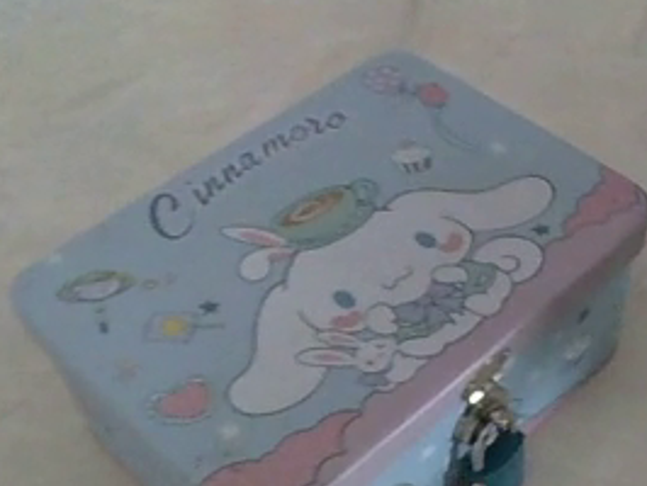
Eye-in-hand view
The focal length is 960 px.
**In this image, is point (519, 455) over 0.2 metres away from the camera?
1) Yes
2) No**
1)

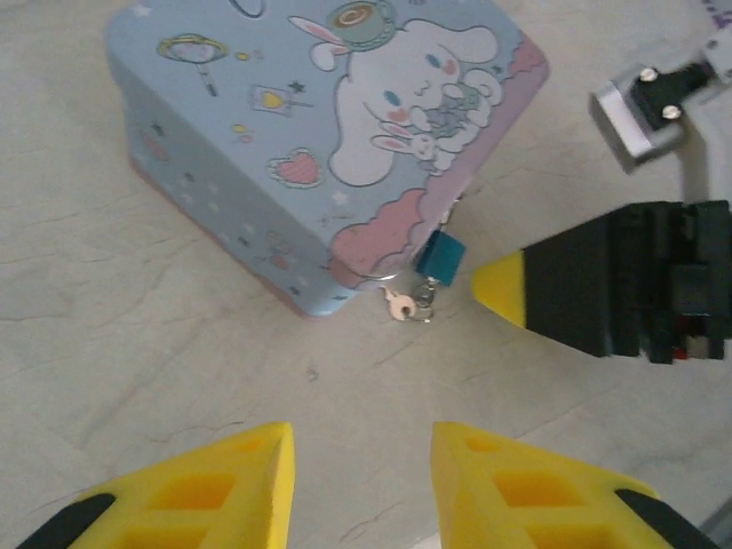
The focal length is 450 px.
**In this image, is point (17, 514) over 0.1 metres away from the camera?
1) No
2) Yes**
2)

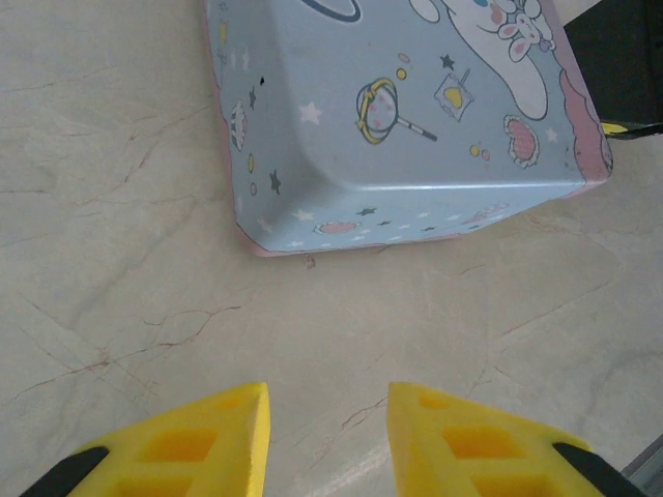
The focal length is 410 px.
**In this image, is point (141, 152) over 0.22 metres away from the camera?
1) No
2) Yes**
1)

